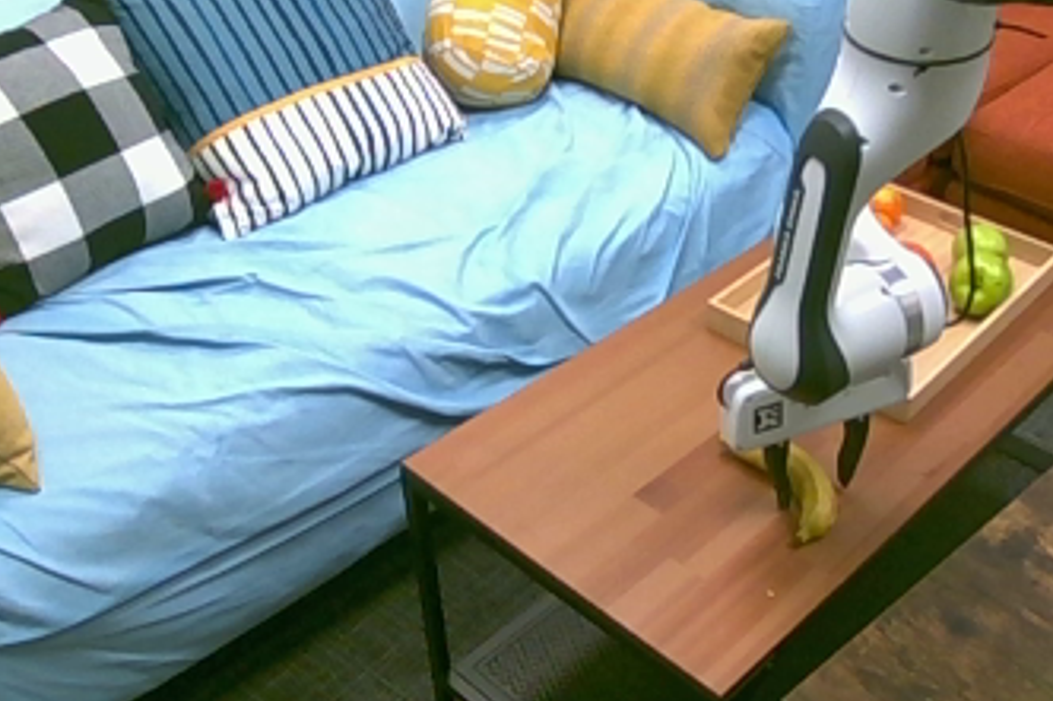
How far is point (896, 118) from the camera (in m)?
0.937
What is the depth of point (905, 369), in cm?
124.1
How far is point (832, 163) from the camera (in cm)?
96.1
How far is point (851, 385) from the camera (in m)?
1.027
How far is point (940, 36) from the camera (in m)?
0.906
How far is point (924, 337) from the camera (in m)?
1.078
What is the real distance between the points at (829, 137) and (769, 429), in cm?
35.7
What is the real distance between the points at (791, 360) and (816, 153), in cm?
17.5
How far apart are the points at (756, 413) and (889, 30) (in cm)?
42.0
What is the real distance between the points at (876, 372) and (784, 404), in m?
0.181
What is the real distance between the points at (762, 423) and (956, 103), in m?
0.394
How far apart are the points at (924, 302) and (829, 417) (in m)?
0.213
